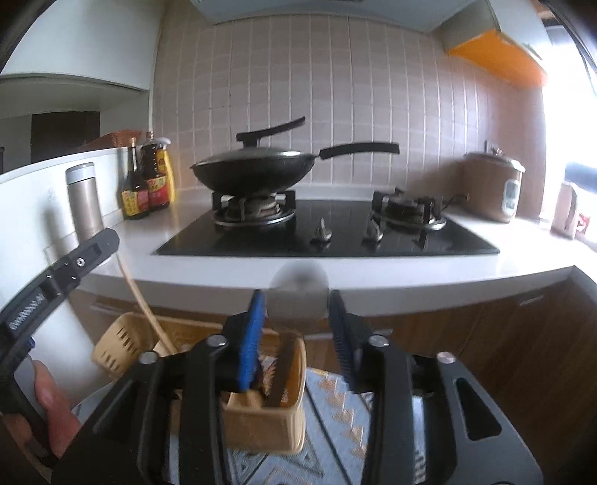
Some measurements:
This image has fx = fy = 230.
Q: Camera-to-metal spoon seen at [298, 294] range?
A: 125 mm
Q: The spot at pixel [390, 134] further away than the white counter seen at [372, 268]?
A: Yes
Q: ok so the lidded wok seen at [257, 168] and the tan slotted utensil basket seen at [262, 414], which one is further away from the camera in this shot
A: The lidded wok
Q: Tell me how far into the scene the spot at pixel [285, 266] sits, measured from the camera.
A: 347 mm
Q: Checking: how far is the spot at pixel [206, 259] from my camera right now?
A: 369 mm
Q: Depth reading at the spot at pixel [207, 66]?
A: 639 mm
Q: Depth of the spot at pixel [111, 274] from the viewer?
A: 303 mm
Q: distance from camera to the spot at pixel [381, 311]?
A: 306 mm
